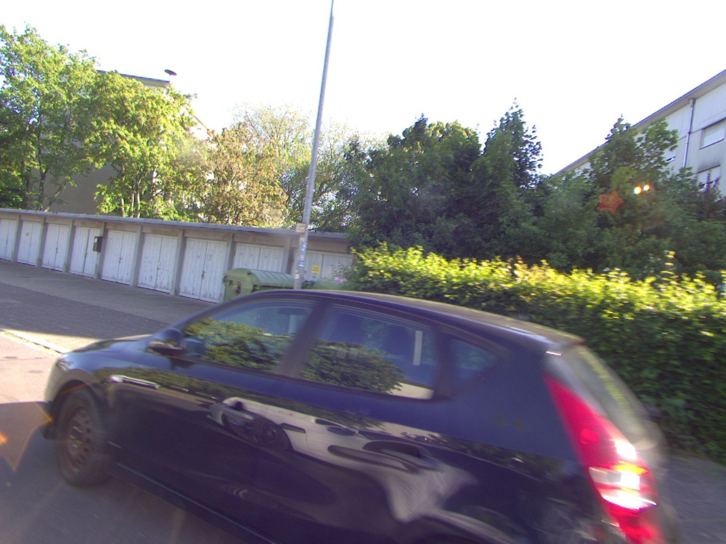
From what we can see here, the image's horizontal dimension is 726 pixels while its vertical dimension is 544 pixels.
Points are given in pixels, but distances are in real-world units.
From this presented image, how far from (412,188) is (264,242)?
619 cm

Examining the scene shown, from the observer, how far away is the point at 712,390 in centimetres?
497

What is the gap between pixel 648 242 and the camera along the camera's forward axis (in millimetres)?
9780

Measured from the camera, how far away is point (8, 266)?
2396 centimetres

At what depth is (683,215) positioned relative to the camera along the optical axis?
10384mm

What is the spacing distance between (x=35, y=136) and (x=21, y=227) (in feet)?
49.8

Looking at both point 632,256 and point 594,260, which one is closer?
point 632,256

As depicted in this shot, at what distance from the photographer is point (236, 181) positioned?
28016mm

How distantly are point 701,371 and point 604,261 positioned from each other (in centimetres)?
603

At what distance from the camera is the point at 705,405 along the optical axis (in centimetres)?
501

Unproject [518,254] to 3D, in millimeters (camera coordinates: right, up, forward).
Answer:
(4149, 441, 11733)

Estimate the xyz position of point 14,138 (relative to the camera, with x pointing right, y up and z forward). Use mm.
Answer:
(-25404, 9344, 34190)

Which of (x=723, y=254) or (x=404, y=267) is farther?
(x=723, y=254)

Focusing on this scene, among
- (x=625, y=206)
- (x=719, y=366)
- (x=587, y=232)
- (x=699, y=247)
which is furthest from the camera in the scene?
(x=625, y=206)

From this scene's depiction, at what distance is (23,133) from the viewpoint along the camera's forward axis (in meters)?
31.4

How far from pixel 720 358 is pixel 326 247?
36.0 feet

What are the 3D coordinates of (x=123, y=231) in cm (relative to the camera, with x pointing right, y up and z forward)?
(-1068, 173, 2062)

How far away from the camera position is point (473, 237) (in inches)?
470

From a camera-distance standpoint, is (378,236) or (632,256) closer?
(632,256)

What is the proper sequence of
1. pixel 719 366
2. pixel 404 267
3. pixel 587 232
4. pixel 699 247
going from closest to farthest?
1. pixel 719 366
2. pixel 404 267
3. pixel 699 247
4. pixel 587 232

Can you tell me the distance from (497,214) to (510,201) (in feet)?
3.38

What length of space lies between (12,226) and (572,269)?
29.9 m

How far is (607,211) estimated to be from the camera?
456 inches
